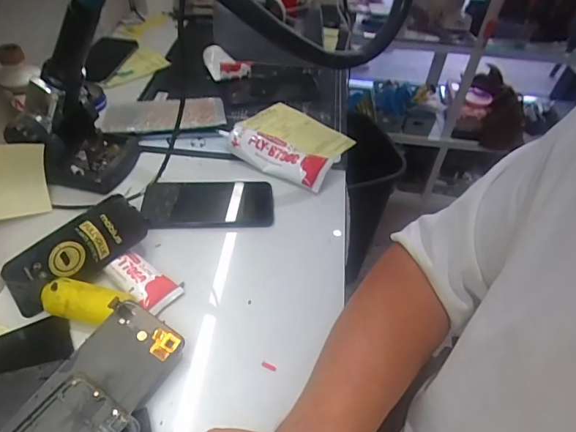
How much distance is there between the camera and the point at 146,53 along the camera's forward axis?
33.66 inches

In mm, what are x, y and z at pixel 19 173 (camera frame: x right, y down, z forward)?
(-311, -50, 480)

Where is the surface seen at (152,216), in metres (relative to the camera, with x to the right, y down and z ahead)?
(-0.157, 0.000, 0.484)

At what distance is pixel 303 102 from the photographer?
712mm

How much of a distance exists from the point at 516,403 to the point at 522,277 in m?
0.078

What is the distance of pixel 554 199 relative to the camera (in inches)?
10.93

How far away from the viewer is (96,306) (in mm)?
385

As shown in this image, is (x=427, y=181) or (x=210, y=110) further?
(x=427, y=181)

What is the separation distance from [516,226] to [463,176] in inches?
57.21

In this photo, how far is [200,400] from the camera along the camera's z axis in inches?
14.30

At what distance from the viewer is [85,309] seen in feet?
1.262

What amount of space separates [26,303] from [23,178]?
0.528ft

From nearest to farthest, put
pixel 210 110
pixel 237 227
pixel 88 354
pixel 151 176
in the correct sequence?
pixel 88 354 → pixel 237 227 → pixel 151 176 → pixel 210 110

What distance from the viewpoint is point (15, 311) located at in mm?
410

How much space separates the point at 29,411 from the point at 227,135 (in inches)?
15.80

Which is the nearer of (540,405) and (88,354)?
(540,405)

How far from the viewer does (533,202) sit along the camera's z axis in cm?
29.3

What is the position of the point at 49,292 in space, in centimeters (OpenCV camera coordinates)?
(-22.3, 7.1, 38.7)

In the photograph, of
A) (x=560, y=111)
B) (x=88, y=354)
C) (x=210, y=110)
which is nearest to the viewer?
(x=88, y=354)

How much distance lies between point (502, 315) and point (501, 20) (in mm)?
1193

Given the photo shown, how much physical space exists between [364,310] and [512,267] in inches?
4.68

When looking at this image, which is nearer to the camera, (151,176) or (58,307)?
(58,307)

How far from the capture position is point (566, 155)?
0.278m
